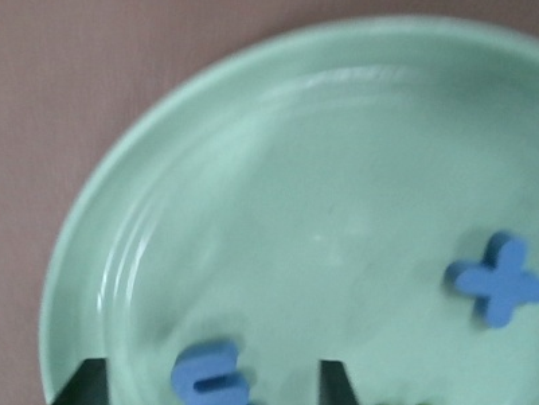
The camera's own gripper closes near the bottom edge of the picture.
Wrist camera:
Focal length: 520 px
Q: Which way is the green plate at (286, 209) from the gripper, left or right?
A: right
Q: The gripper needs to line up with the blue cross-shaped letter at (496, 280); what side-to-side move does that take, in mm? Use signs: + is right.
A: 88
